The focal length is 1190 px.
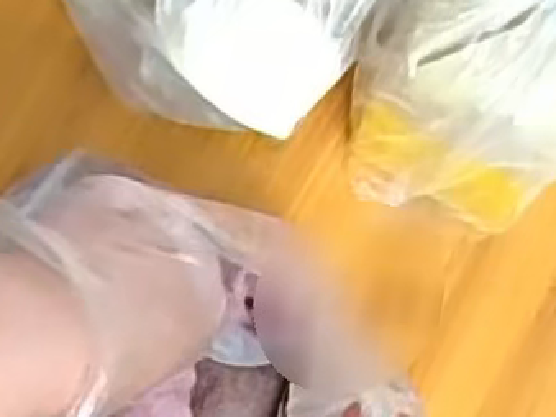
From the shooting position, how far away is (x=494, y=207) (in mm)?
609

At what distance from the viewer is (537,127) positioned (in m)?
0.56

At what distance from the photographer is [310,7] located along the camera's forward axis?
53.5cm

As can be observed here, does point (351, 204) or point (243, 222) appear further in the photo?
point (351, 204)

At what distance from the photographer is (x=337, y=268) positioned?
640 millimetres

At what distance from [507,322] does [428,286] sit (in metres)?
0.05

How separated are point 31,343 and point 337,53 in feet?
0.80

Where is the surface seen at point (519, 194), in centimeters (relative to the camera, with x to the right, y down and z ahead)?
(12.0, -0.7, 59.6)

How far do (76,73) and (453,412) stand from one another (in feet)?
0.87

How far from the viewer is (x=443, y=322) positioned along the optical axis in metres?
0.64

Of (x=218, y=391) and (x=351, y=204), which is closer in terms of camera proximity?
(x=218, y=391)

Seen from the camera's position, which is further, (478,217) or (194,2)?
(478,217)

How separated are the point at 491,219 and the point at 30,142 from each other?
0.24 metres

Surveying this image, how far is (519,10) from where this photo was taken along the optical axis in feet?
1.79

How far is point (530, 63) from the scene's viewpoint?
0.55 m

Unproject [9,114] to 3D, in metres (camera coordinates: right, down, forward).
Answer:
(-0.138, -0.048, 0.618)

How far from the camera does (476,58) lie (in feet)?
1.80

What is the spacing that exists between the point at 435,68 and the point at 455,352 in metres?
0.17

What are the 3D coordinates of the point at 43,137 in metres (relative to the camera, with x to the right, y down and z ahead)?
(-0.121, -0.036, 0.619)

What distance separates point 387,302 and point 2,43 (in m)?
0.24

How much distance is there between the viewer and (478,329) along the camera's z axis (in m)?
0.64
